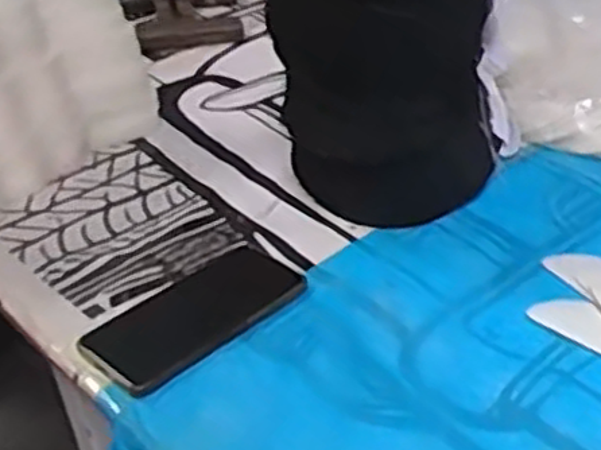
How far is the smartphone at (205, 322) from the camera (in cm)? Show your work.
Edge pixels: (103, 372), (283, 264)
True size parallel to the image plane ≈ 16.1 cm
Apparent size = √((283 − 103)² + (372 − 264)²) = 210 px
Focal length ≈ 860 px
Depth = focal length × true size ÷ apparent size = 860 × 16.1 ÷ 210 = 65.9 cm
